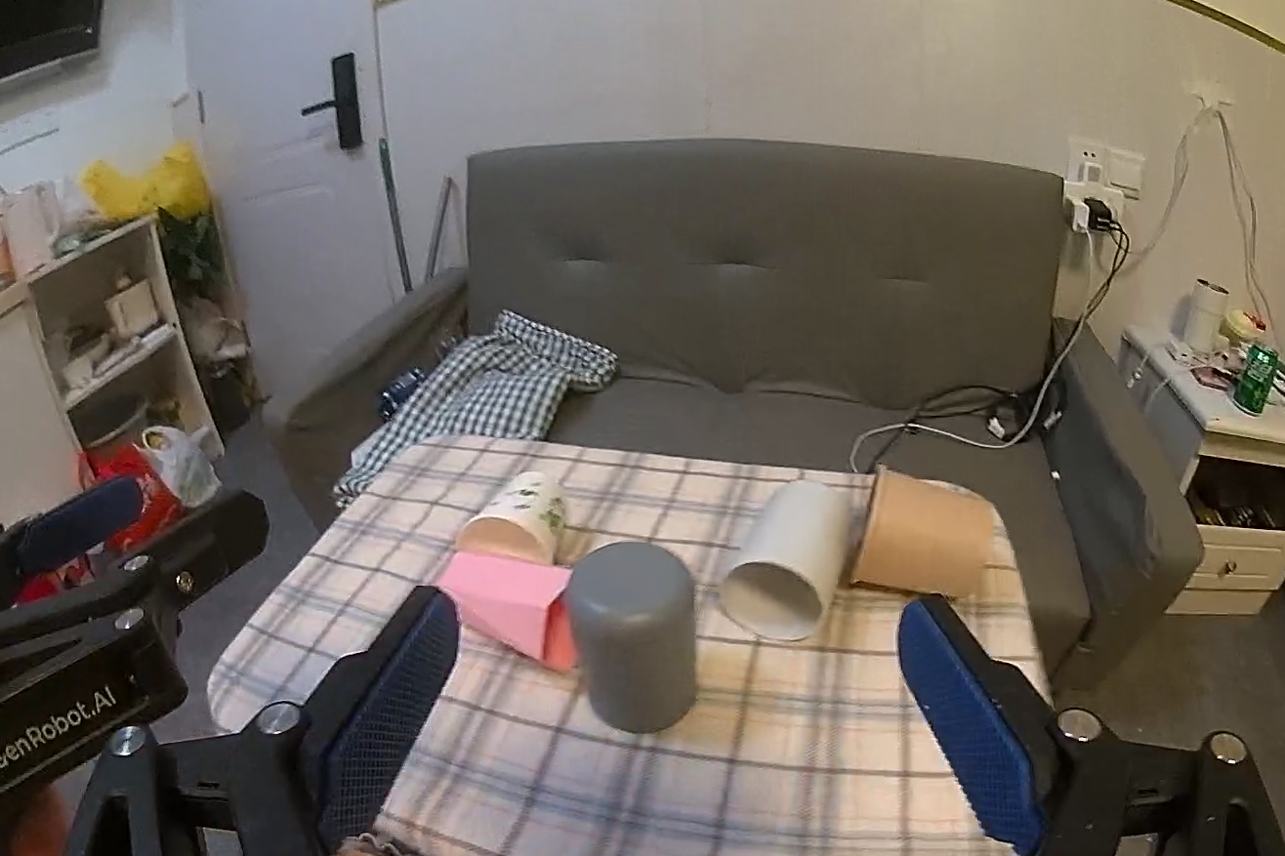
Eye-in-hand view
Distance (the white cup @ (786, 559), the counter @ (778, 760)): 12.1 centimeters
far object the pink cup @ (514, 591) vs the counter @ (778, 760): the pink cup
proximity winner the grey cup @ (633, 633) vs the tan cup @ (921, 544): the grey cup
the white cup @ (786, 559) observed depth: 35.4 centimeters
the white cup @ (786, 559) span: 11.6 centimeters
